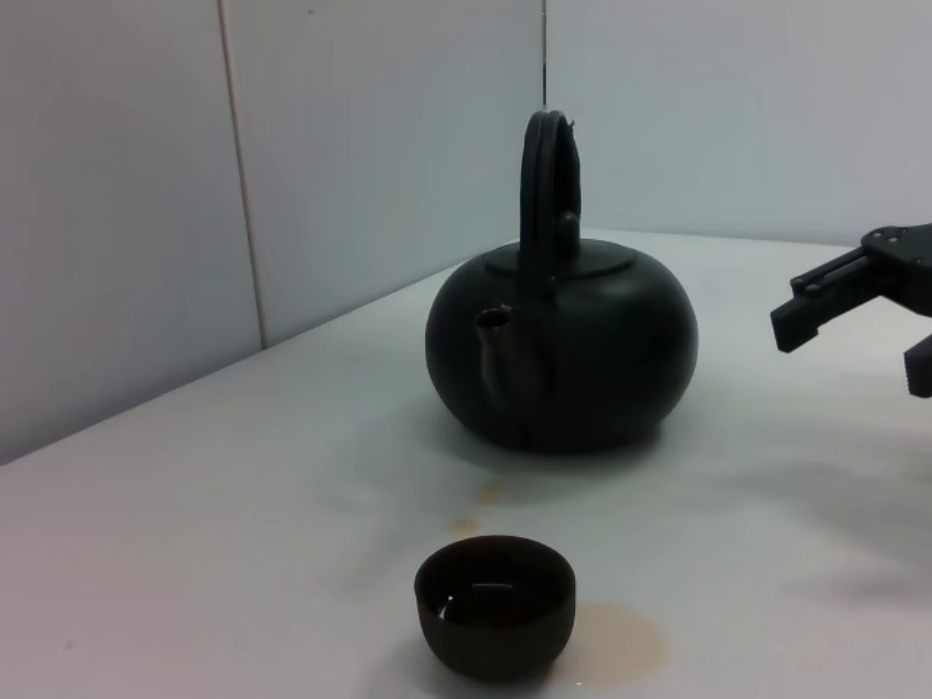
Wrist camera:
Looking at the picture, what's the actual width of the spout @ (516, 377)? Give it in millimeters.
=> Around 29 millimeters across.
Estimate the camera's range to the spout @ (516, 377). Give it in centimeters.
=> It's 37.8 centimeters away.
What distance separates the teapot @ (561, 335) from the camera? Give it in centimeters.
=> It's about 37.3 centimeters away.
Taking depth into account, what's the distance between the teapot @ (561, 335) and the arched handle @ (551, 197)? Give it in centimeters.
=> They're about 5.8 centimeters apart.
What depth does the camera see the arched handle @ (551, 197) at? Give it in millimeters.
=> It's about 373 millimeters away.
